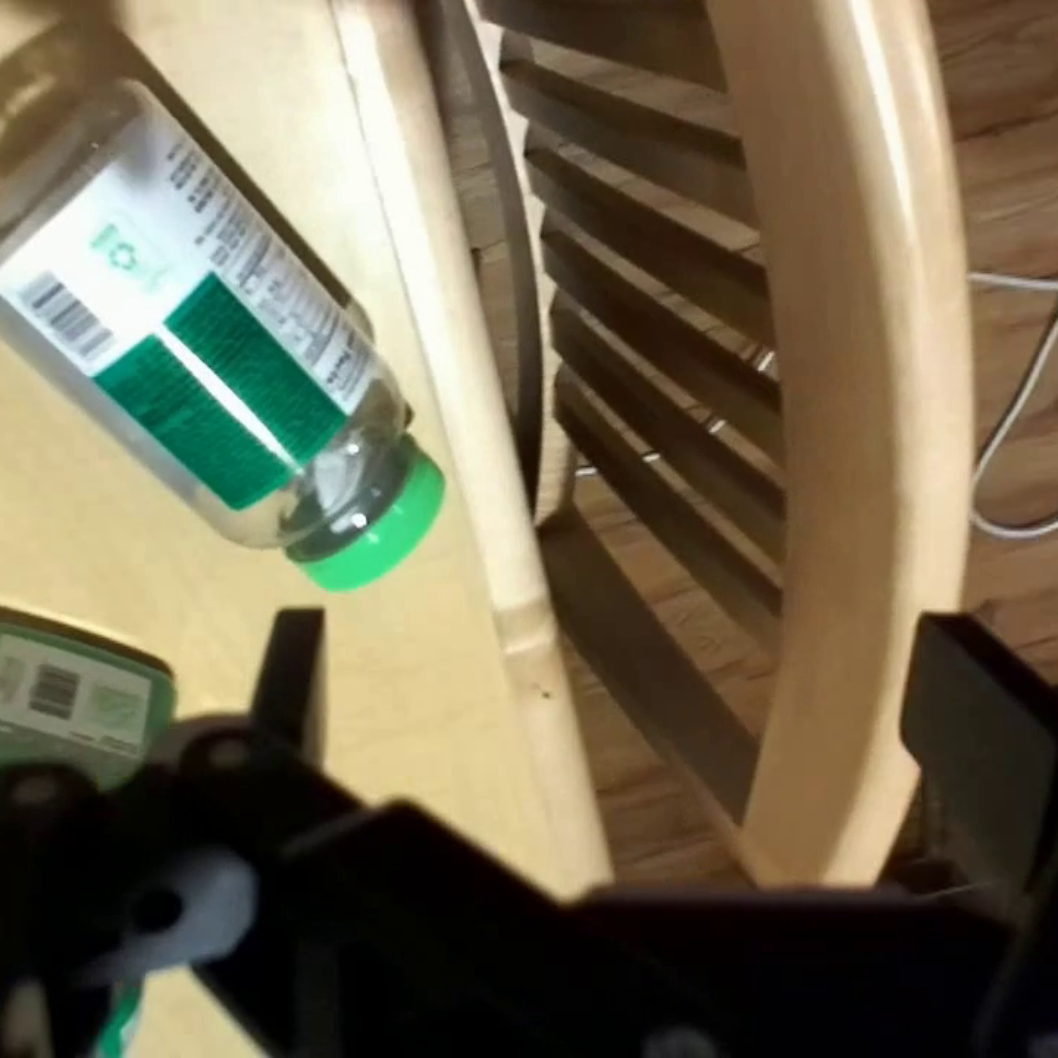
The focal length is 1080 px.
how long is the bottle at (113, 254) actually, not in the image
(Unit: cm)
18.4
Quick check: width of the bottle at (113, 254), in cm?
7.5
Give me the depth of the bottle at (113, 254). (Unit: cm)
27.8
